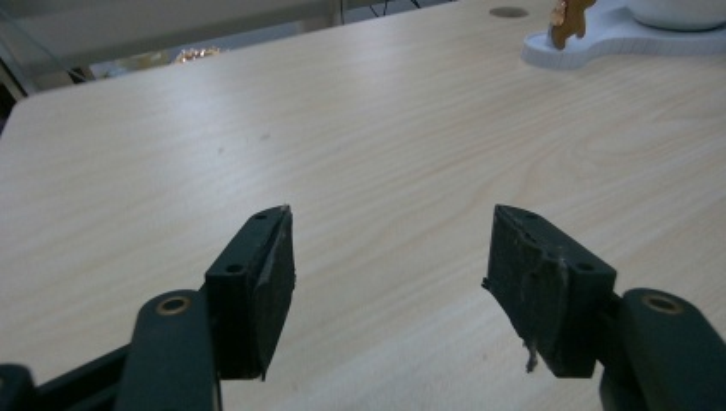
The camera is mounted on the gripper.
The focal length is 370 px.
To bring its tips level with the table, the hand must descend 5.8 centimetres.
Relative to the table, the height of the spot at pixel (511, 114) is 0.0 centimetres.
